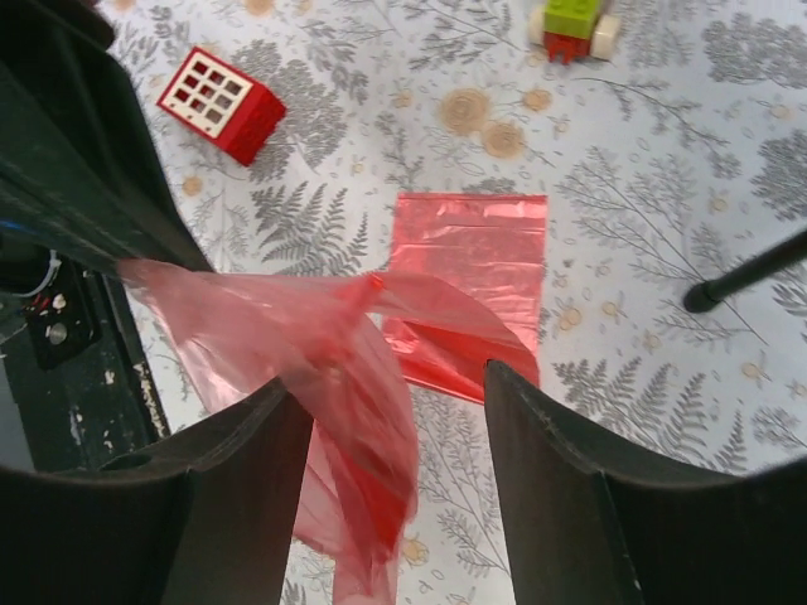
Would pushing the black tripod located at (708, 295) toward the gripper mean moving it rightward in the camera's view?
no
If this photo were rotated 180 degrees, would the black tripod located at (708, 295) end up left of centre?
yes
